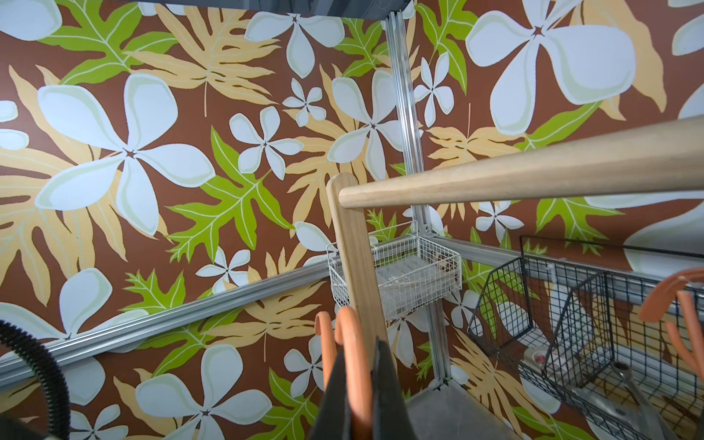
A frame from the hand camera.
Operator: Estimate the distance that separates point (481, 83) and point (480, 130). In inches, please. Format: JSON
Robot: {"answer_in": 3.0}
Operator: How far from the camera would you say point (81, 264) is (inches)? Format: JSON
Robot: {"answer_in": 16.6}
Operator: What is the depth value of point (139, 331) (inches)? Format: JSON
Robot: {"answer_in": 17.4}
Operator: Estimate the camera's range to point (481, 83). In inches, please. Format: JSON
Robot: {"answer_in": 17.9}
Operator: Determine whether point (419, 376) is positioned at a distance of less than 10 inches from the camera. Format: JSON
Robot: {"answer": false}
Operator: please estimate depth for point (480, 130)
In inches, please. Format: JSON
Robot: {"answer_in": 18.8}
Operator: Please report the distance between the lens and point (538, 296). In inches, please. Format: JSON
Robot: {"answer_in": 17.6}
